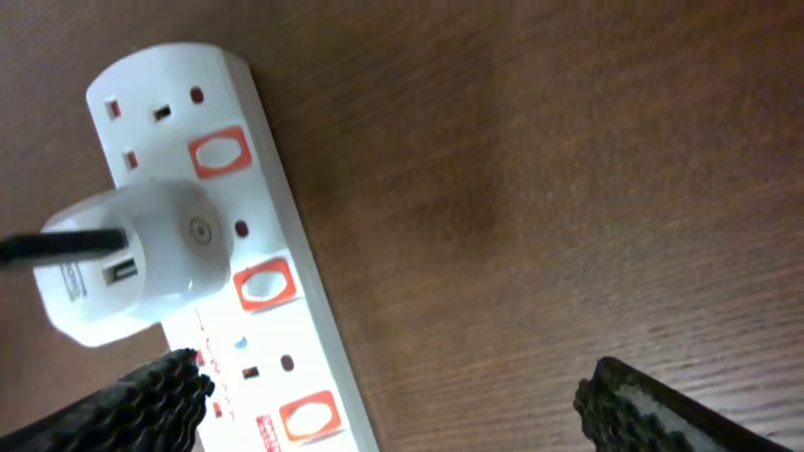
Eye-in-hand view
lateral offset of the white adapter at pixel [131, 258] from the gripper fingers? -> Left: 0.084 m
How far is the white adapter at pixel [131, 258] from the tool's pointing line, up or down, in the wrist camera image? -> Up: 0.009 m
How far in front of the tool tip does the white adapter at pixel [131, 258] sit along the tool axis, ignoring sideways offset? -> Approx. 0.039 m
